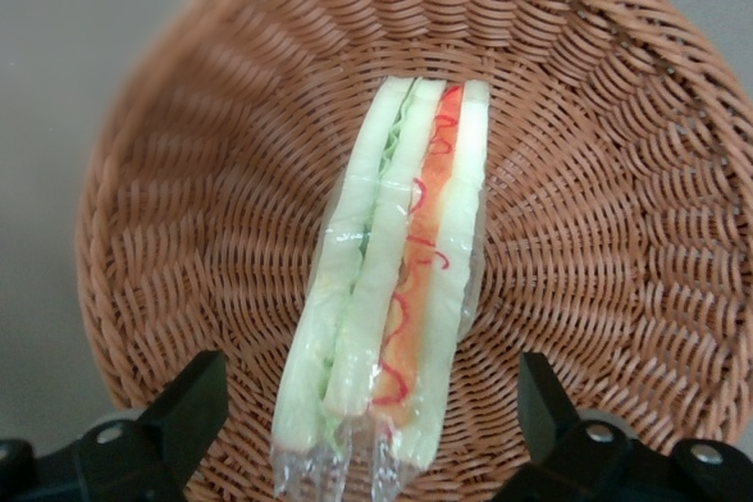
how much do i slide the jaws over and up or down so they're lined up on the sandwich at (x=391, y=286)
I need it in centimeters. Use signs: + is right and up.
0.5, 2.8
